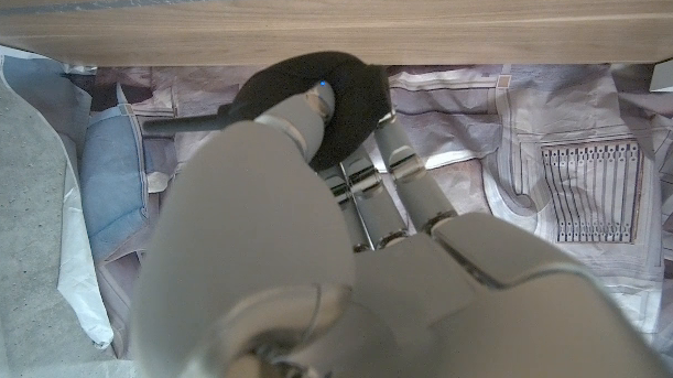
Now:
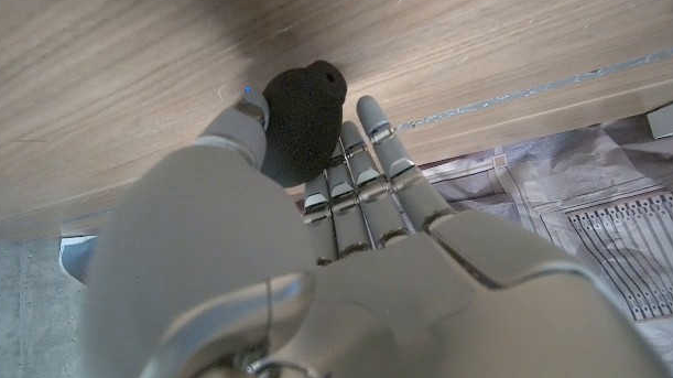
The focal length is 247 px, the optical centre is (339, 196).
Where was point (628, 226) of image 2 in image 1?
[587, 168]
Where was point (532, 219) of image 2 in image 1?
[512, 145]
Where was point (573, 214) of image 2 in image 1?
[547, 149]
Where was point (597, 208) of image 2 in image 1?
[570, 147]
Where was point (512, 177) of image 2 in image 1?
[509, 101]
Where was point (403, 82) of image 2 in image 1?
out of view
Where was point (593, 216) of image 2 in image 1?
[563, 154]
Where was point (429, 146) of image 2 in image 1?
[446, 31]
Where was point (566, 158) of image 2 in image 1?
[564, 93]
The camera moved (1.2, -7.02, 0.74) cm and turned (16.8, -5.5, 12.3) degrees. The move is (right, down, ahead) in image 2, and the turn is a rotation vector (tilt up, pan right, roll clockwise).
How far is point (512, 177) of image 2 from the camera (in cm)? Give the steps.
Match in image 1: (509, 101)
Lens distortion: small, but non-square pixels can throw off triangulation
Estimated depth ~ 50.7 cm
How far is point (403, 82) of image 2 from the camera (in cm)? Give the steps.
Match in image 1: out of view, so can't triangulate
Estimated depth ~ 20.1 cm
